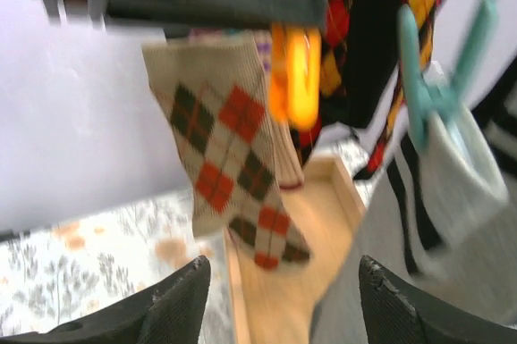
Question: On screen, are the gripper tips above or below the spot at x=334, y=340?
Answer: above

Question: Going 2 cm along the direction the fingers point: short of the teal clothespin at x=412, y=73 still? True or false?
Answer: true

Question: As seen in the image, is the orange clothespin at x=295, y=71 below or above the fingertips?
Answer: above

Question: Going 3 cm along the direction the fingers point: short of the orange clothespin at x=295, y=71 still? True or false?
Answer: true

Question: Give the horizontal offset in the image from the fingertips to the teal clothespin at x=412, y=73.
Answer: right by 5.0 cm

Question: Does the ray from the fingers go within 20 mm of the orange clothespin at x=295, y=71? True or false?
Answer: false

